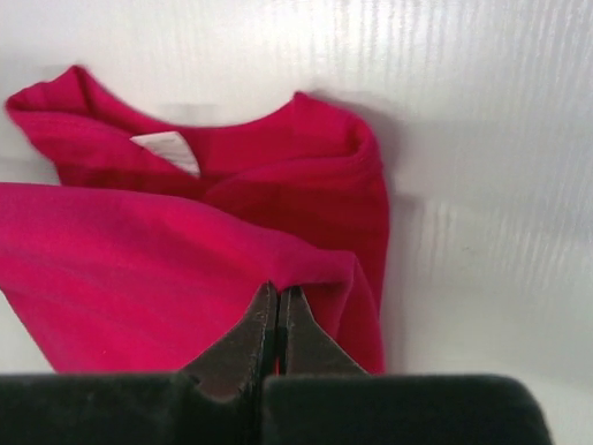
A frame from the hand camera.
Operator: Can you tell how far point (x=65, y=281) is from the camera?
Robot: 0.214 metres
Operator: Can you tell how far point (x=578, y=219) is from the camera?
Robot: 0.156 metres
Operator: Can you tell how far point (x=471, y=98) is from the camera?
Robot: 0.160 metres
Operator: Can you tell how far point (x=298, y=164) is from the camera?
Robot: 0.190 metres
